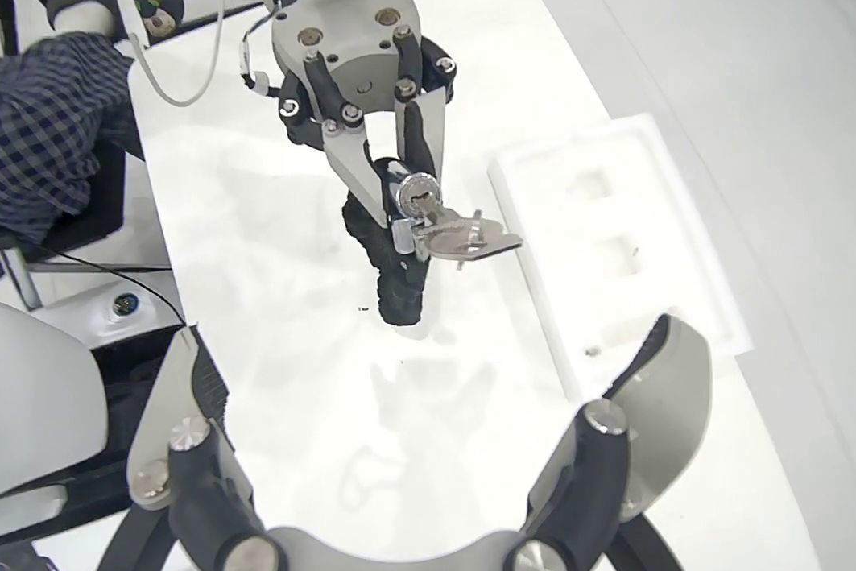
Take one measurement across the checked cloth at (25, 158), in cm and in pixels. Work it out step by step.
Physical span ≈ 28.4 cm
Opposite edges: (25, 51), (25, 242)
Span in the image = 242 − 51 = 191 px
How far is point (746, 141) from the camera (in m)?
1.138
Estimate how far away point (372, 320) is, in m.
0.465
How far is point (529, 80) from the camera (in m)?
0.513
